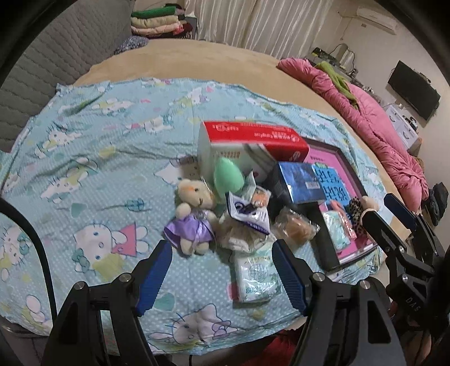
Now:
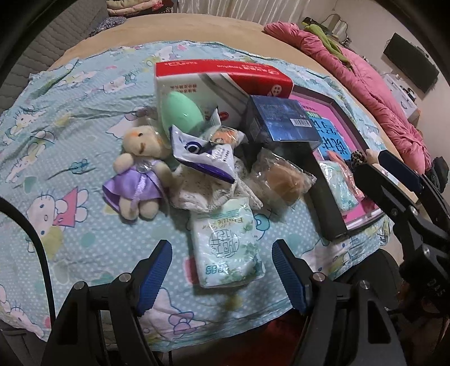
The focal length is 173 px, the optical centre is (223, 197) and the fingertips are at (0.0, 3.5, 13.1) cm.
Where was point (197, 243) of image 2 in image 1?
[240, 272]
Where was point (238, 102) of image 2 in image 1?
[267, 164]
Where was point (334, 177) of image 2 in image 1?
[333, 224]
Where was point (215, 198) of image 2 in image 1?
[255, 244]
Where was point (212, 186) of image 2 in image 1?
[251, 234]
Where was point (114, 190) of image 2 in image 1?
[175, 232]
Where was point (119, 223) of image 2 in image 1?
[177, 256]
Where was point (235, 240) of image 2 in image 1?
[265, 271]
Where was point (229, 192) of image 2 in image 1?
[265, 240]
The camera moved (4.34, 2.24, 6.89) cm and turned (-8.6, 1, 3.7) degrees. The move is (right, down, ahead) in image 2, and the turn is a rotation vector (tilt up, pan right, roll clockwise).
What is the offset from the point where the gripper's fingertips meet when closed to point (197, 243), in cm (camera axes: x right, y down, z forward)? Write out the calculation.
Same point in image 1: (240, 272)
Lens distortion: too large to triangulate
Estimated depth: about 13.6 cm
Right of the camera = (x - centre x) * depth / focal length = (197 - 223) * 13.6 / 173 = -2.0 cm
Down from the camera = (y - centre y) * depth / focal length = (243 - 197) * 13.6 / 173 = 3.6 cm
Offset = (right, down, depth) - fingertips = (-2.0, 3.6, 13.6) - (0.0, 3.5, 13.1) = (-2.0, 0.1, 0.5) cm
Between the fingers? maybe
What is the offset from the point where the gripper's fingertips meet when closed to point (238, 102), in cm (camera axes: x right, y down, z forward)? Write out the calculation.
Same point in image 1: (267, 164)
Lens distortion: too large to triangulate
Estimated depth: about 19.0 cm
Right of the camera: about 1.9 cm
Down from the camera: about -11.7 cm
Offset = (right, down, depth) - fingertips = (1.9, -11.7, 19.0) - (0.0, 3.5, 13.1) = (1.9, -15.2, 5.9) cm
Between the fingers? no
